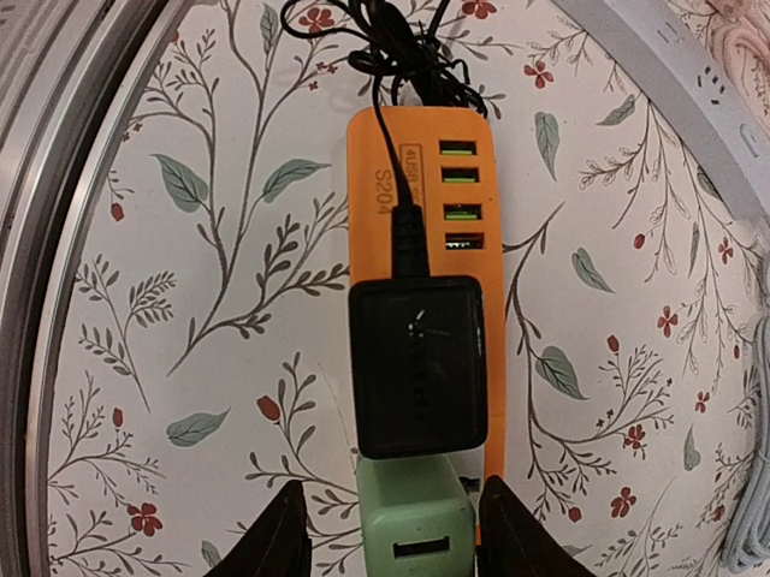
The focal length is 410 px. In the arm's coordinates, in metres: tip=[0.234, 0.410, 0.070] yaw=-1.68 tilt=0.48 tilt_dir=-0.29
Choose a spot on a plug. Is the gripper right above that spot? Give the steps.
Plug: pixel (418, 354)
Where the gripper would land: (391, 497)
Gap right in the image ≈ 0.003 m
Gap up in the image ≈ 0.040 m
Image right, in the arm's axes = (cos(yaw), sin(yaw)) = (cos(-1.68), sin(-1.68)) = (-0.109, -0.994)
Image up, in the arm's axes = (-sin(yaw), cos(yaw)) = (0.994, -0.109)
Move = gap right × image right + gap up × image up = 0.003 × (-0.109, -0.994) + 0.040 × (0.994, -0.109) = (0.039, -0.007) m
Goal = tip + move = (0.234, 0.410) + (0.039, -0.007) = (0.273, 0.403) m
Distance to move = √(0.039² + (-0.007)²) = 0.040 m
Lined up (within 0.02 m)? 0.040 ≥ 0.02, so no
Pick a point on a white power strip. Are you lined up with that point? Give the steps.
White power strip: pixel (643, 35)
Where the gripper would land: (391, 497)
Gap right in the image ≈ 0.126 m
Gap up in the image ≈ 0.170 m
Image right, in the arm's axes = (cos(yaw), sin(yaw)) = (cos(-1.68), sin(-1.68)) = (-0.109, -0.994)
Image up, in the arm's axes = (-sin(yaw), cos(yaw)) = (0.994, -0.109)
Move = gap right × image right + gap up × image up = 0.126 × (-0.109, -0.994) + 0.170 × (0.994, -0.109) = (0.155, -0.144) m
Goal = tip + move = (0.234, 0.410) + (0.155, -0.144) = (0.389, 0.266) m
Distance to move = √(0.155² + (-0.144)²) = 0.212 m
Lined up (within 0.02 m)? 0.212 ≥ 0.02, so no
